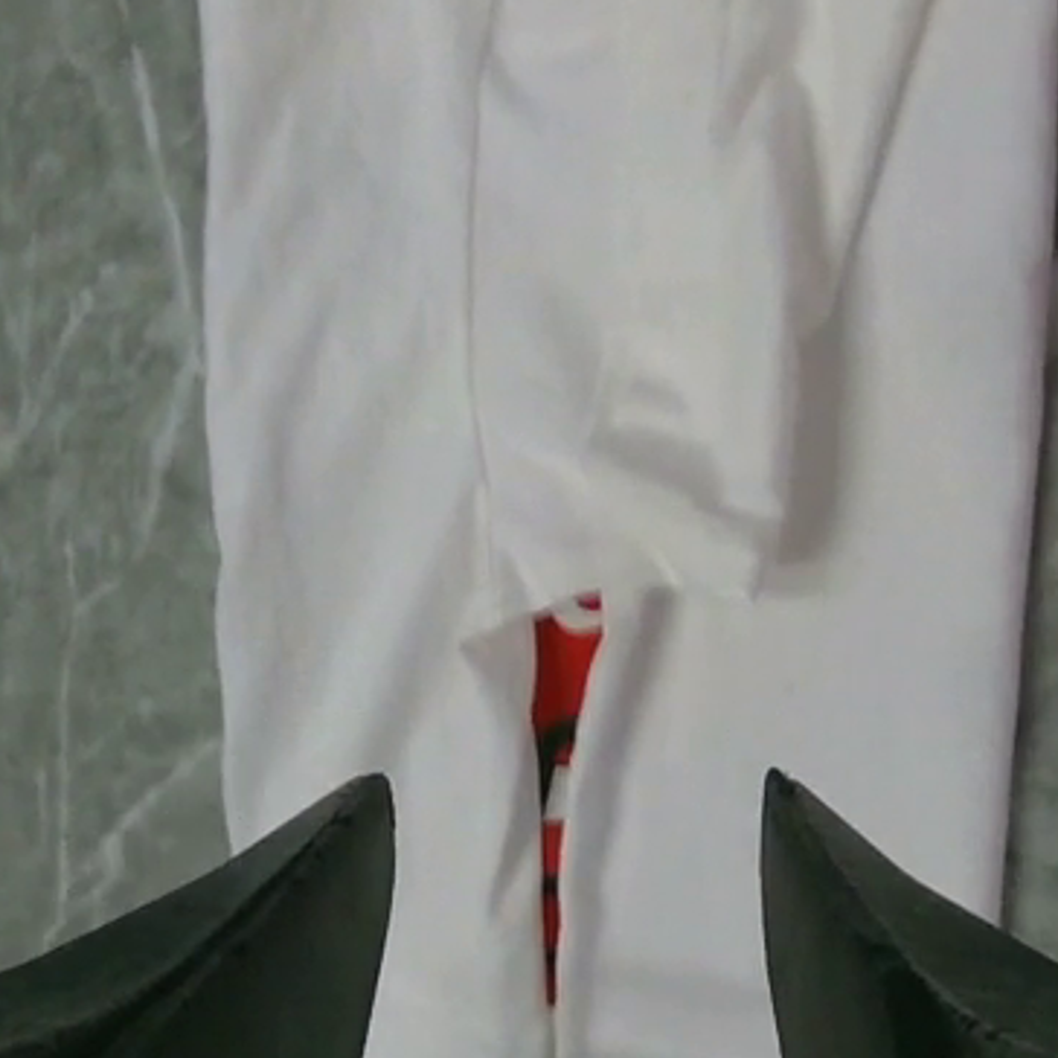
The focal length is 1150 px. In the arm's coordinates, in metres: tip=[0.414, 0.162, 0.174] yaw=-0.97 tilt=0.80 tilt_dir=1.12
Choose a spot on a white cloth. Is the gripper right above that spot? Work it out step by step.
White cloth: at (632, 283)
Where the gripper would land: (888, 624)
Offset right in the picture ≈ -0.065 m
Offset up in the picture ≈ 0.084 m
Picture right, in the arm's axes = (cos(yaw), sin(yaw)) = (cos(-0.97), sin(-0.97)) = (0.565, -0.825)
Picture up, in the arm's axes = (-sin(yaw), cos(yaw)) = (0.825, 0.565)
Move = offset right × picture right + offset up × picture up = -0.065 × (0.565, -0.825) + 0.084 × (0.825, 0.565) = (0.033, 0.101) m
Goal = tip + move = (0.414, 0.162) + (0.033, 0.101) = (0.447, 0.263) m
Distance to move = √(0.033² + 0.101²) = 0.106 m
Lined up (within 0.02 m)? 0.106 ≥ 0.02, so no
